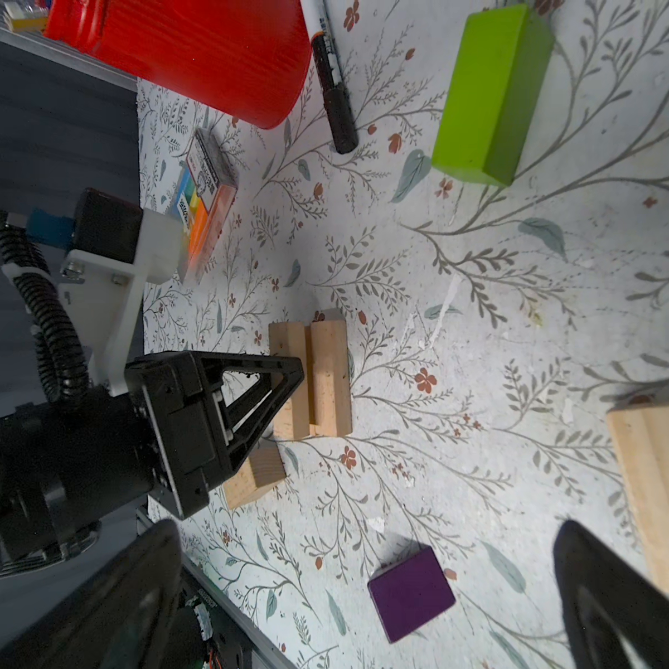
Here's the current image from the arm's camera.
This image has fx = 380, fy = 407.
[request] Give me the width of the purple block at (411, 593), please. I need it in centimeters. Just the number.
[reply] 4.1
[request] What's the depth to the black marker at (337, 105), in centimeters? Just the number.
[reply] 25.2
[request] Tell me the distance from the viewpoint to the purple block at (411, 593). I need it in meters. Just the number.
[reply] 0.209
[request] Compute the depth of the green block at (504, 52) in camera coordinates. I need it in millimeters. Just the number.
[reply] 155
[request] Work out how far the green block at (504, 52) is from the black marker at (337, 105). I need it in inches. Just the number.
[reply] 5.0
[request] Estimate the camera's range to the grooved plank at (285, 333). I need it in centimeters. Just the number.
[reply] 26.7
